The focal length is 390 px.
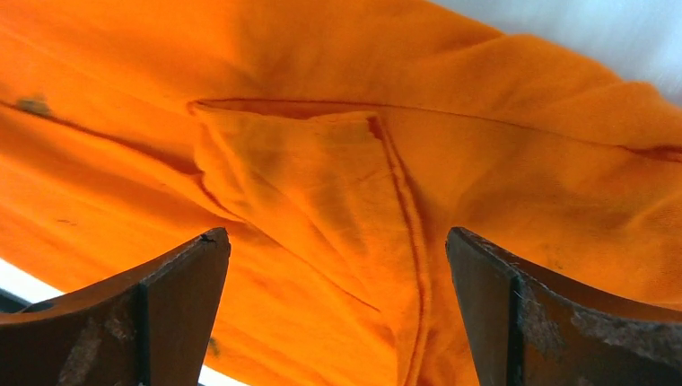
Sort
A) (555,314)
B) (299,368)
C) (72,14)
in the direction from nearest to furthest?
(555,314)
(72,14)
(299,368)

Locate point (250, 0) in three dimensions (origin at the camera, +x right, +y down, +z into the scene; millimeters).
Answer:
(-34, -73, 145)

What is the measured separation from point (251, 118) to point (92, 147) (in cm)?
9.4

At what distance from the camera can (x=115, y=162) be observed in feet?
0.63

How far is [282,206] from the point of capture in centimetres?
17.3

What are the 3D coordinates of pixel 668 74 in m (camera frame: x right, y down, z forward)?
(0.105, -0.038, 0.123)

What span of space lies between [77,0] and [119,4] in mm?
21

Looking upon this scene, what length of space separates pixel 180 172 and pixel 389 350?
13.5 cm

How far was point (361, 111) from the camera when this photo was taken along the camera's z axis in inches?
5.97

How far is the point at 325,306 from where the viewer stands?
7.76 inches

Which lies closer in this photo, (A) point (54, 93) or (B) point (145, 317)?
(B) point (145, 317)

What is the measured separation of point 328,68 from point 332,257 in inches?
3.32

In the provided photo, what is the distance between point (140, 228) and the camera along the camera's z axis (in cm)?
20.7

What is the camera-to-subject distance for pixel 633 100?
0.411ft

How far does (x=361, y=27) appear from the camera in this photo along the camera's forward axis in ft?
0.46

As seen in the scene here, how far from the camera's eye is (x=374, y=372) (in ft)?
0.68

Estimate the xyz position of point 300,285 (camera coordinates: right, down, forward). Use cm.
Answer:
(-2.1, 4.7, 19.6)

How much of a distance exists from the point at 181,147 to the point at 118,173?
0.139 feet

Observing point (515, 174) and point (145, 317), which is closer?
point (145, 317)

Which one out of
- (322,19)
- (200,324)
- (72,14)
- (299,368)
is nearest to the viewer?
(200,324)

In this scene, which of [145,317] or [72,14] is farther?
[72,14]

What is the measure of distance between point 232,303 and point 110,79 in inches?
5.02

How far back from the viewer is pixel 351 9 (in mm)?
137
